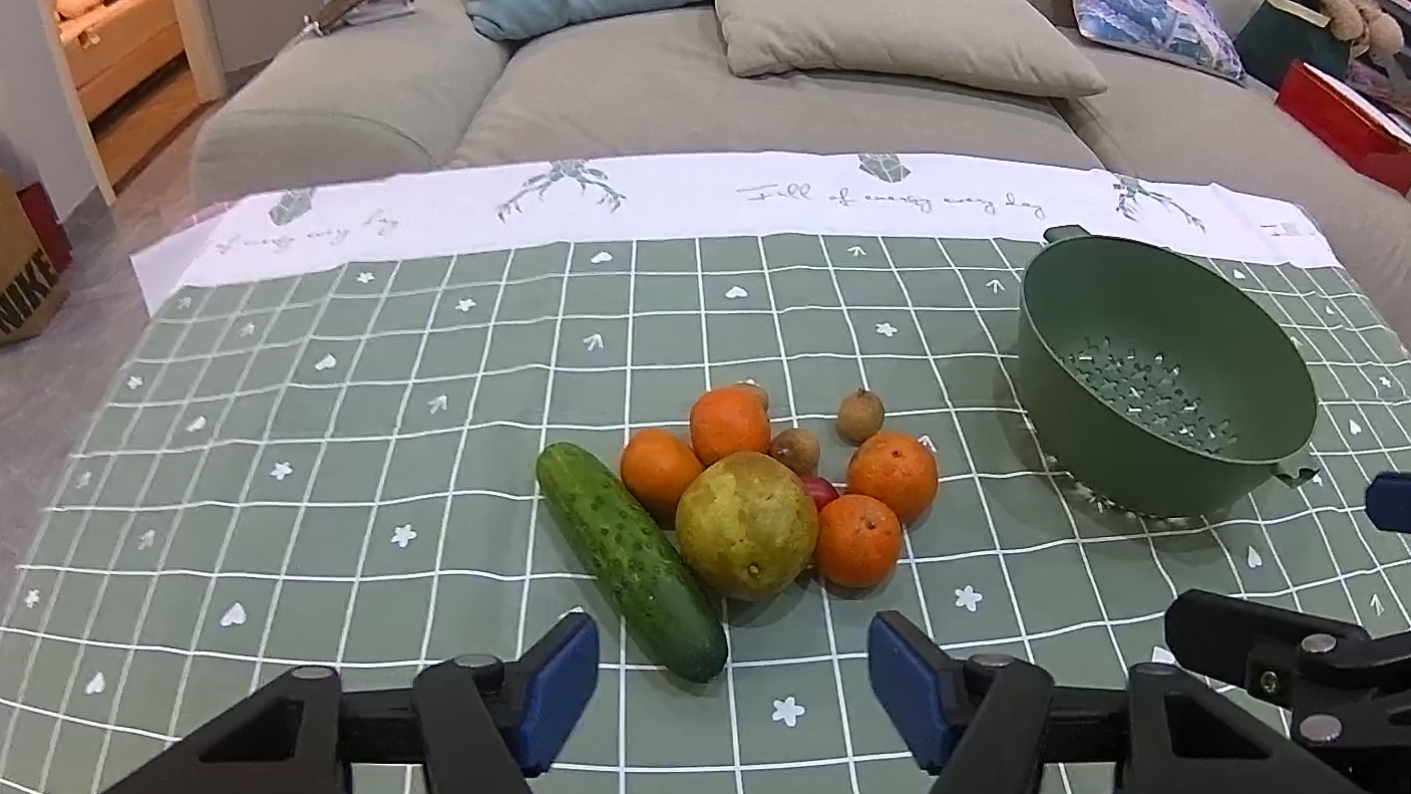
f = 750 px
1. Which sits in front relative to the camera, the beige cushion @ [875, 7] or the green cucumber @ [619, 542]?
The green cucumber.
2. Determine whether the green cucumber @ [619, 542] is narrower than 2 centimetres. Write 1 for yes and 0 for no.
0
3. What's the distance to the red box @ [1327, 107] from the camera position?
About 81.8 centimetres.
